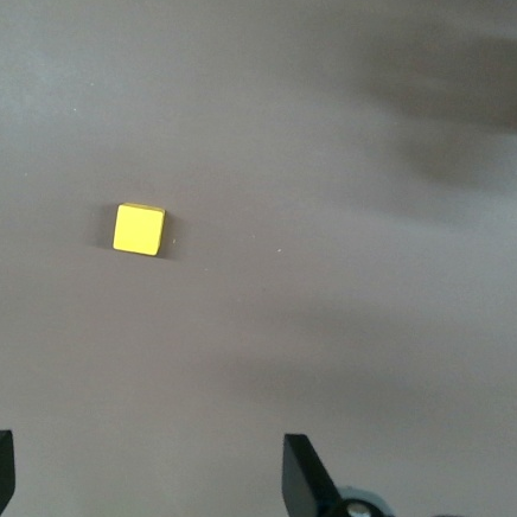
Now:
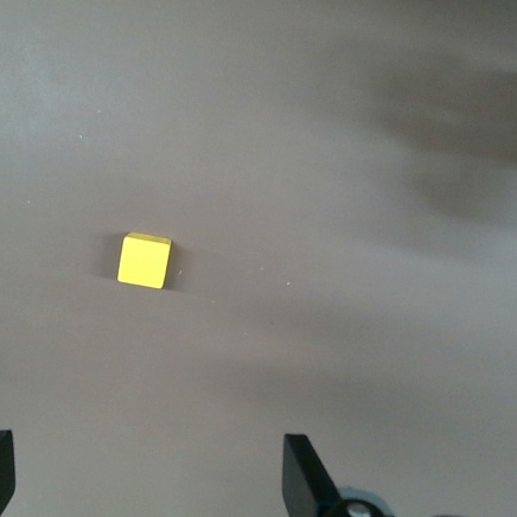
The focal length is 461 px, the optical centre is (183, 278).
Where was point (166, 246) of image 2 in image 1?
[160, 214]
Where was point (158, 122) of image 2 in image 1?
[149, 94]
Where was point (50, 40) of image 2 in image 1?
[43, 15]
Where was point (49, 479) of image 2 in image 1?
[50, 448]
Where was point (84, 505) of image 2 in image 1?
[85, 473]
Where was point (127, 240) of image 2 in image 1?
[121, 209]
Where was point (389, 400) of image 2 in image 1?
[380, 364]
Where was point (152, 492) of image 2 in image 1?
[150, 459]
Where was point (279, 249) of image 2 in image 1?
[270, 217]
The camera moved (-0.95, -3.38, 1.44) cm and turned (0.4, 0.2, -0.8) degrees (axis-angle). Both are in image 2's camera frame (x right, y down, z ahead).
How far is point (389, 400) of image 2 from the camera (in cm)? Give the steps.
Match in image 1: (380, 364)
Lens distortion: small
Without the rotation = (380, 364) rotated by (-0.4, -0.2, 0.8) degrees = (377, 370)
Disparity in y = 370 - 400 = -30 px
Pixels from centre = 370 - 278 = 92 px
Depth = (focal length × move down - pixels from centre × move ahead) / disparity = (461 × (-3.38) - 92 × 1.44) / (-30) = (-1558.18 - 132.48) / (-30) = -1690.66 / (-30) = 56.4 cm
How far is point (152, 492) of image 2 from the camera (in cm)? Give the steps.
Match in image 1: (150, 459)
Lens distortion: small
Without the rotation = (150, 459) rotated by (-0.4, -0.2, 0.8) degrees = (146, 462)
Disparity in y = 462 - 492 = -30 px
Pixels from centre = 462 - 278 = 184 px
Depth = (focal length × move down - pixels from centre × move ahead) / disparity = (461 × (-3.38) - 184 × 1.44) / (-30) = (-1558.18 - 264.96) / (-30) = -1823.14 / (-30) = 60.8 cm
